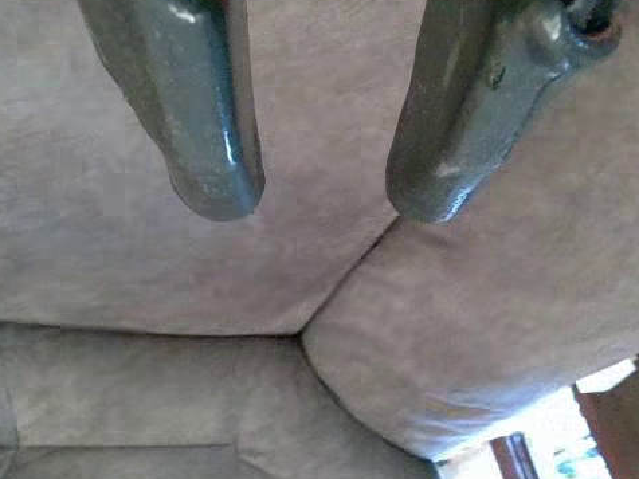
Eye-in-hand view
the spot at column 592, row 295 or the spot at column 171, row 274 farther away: spot at column 171, row 274
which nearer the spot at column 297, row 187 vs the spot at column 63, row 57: spot at column 63, row 57
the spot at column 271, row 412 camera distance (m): 0.61
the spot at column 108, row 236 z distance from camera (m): 0.45
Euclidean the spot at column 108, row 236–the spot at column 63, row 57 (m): 0.17
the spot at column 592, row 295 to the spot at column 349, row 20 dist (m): 0.28
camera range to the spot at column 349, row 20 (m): 0.34
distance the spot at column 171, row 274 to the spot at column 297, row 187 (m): 0.16
